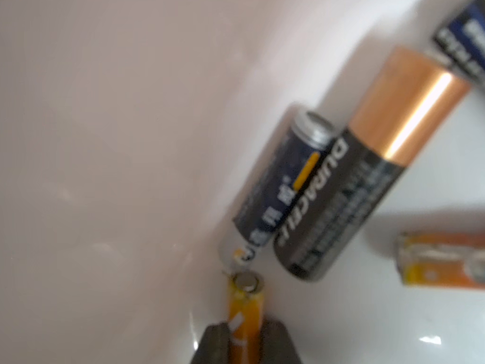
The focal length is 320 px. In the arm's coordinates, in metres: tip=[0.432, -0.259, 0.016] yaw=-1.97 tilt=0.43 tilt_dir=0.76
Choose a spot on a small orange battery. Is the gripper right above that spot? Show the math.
Small orange battery: pixel (245, 355)
Going straight down, the gripper lands at: (241, 340)
Gap right in the picture ≈ 0.004 m
Gap up in the picture ≈ 0.005 m (measured in the arm's xy plane; from this camera angle, the point appears below the landing spot)
Picture right, in the arm's axes = (cos(yaw), sin(yaw)) = (cos(-1.97), sin(-1.97)) = (-0.389, -0.921)
Picture up, in the arm's axes = (-sin(yaw), cos(yaw)) = (0.921, -0.389)
Move = gap right * picture right + gap up * picture up = 0.004 * (-0.389, -0.921) + 0.005 * (0.921, -0.389) = (0.003, -0.006) m
Target = tip + move = (0.432, -0.259) + (0.003, -0.006) = (0.435, -0.265) m
Distance to move = sqrt(0.003^2 + (-0.006)^2) = 0.007 m
Lined up (within 0.02 m)? 0.007 < 0.02, so yes
